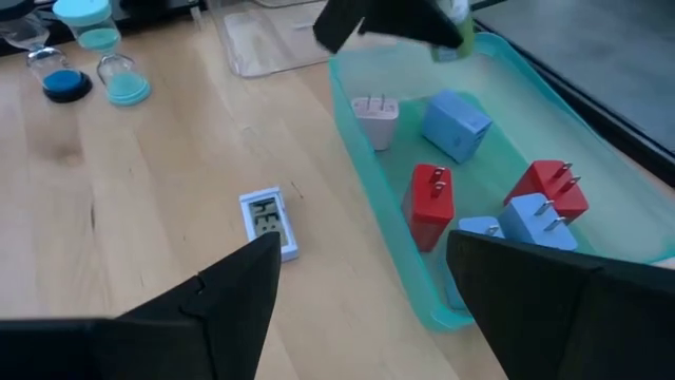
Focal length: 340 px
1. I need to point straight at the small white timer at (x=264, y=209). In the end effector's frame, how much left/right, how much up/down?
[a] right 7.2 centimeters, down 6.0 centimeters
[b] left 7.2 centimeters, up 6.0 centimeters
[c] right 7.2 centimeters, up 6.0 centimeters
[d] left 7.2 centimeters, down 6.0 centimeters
[d] left 7.2 centimeters, down 6.0 centimeters
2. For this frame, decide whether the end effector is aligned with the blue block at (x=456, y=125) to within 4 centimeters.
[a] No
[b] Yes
[a] No
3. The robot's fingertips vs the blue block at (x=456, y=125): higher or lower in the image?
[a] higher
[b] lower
[b] lower
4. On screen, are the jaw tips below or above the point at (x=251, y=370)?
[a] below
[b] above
[b] above
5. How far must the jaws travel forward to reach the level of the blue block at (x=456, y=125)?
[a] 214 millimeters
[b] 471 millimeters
[a] 214 millimeters
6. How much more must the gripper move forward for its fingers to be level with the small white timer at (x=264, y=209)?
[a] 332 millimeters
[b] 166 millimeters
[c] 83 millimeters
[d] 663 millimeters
[b] 166 millimeters
